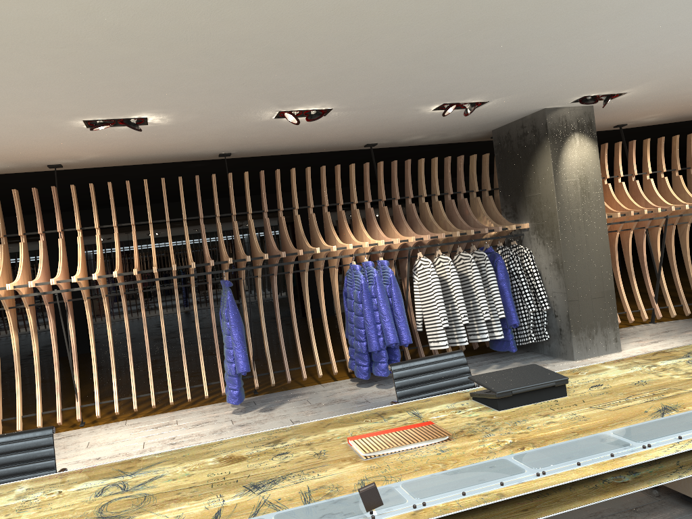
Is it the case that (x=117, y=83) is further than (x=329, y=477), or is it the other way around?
(x=117, y=83)

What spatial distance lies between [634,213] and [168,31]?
6345mm

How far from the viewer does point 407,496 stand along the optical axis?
183 cm

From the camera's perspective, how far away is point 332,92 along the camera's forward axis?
4.84m

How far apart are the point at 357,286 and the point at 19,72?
12.4 feet

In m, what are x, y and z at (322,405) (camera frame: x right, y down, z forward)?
(-0.23, 1.54, 5.93)

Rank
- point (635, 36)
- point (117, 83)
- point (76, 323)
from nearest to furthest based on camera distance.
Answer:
point (117, 83) → point (635, 36) → point (76, 323)

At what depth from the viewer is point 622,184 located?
816cm

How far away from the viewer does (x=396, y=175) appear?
24.2 feet

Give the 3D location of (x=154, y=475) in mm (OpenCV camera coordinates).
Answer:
(-732, 864, 2288)

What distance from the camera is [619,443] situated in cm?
205

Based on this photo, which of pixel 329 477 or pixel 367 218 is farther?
pixel 367 218

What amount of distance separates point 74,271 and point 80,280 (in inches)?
272

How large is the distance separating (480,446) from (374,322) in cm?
409

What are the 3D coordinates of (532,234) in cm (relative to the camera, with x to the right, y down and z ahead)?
(218, -17, 702)

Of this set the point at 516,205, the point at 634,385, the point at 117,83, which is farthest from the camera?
the point at 516,205

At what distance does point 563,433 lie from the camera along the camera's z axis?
222 centimetres

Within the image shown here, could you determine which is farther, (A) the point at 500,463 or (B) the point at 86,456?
(B) the point at 86,456

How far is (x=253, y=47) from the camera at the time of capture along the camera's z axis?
3577 millimetres

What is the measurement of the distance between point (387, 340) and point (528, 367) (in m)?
3.33

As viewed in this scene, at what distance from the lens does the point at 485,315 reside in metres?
6.44

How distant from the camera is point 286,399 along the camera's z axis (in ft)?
20.7

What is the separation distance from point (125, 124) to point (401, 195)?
996 cm
